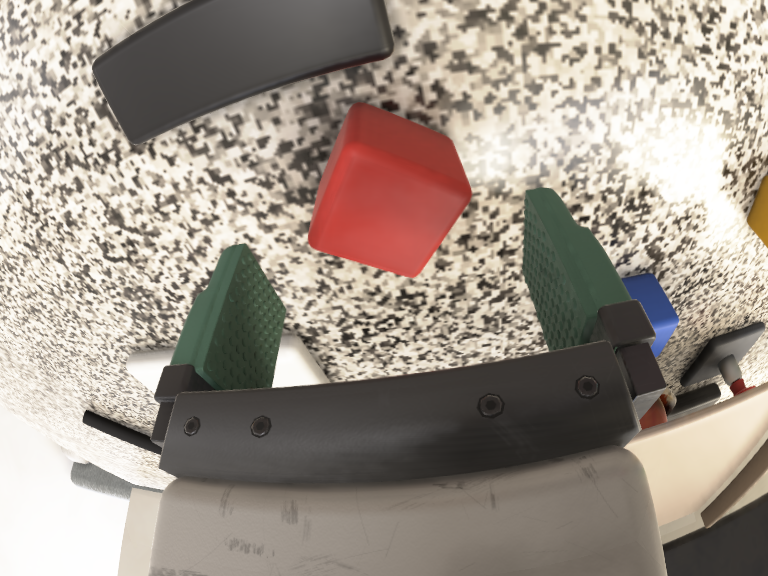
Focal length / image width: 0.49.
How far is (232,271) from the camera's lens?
0.114m

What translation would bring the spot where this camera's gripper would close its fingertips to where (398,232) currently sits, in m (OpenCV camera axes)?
(0.003, -0.009, 0.007)

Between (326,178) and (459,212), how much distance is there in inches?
2.05

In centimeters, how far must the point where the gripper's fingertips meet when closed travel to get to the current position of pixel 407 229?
1.4

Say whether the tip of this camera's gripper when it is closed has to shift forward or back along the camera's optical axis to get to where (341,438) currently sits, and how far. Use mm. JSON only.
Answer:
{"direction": "back", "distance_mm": 69}

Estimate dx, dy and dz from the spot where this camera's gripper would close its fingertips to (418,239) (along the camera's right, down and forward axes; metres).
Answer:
(0.011, -0.007, 0.010)

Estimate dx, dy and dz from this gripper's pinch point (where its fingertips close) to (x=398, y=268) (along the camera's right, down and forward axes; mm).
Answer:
(4, 3, 21)

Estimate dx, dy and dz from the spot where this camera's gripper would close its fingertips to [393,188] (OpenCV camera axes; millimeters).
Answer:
(1, -22, -7)

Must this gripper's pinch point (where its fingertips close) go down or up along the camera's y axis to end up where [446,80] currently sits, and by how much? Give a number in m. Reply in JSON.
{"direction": "up", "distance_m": 0.076}

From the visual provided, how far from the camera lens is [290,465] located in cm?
6.0

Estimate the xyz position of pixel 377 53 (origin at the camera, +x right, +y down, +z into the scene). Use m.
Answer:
(-0.002, -0.087, 0.120)

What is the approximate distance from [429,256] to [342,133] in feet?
0.194

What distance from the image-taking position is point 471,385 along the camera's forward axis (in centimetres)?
6.4

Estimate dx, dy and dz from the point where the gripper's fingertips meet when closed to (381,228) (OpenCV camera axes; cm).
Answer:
(-0.3, -1.1, 0.6)

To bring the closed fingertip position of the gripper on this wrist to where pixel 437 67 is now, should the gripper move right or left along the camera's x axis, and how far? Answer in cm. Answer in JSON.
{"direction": "right", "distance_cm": 2.0}

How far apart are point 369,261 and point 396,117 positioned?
0.062 m

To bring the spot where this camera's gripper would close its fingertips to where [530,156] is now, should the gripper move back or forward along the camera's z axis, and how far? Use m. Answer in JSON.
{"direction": "forward", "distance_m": 0.035}

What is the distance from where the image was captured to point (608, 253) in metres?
0.213

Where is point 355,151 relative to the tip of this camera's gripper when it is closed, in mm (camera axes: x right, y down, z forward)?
(-11, -32, -16)

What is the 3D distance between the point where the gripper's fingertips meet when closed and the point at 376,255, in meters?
0.016
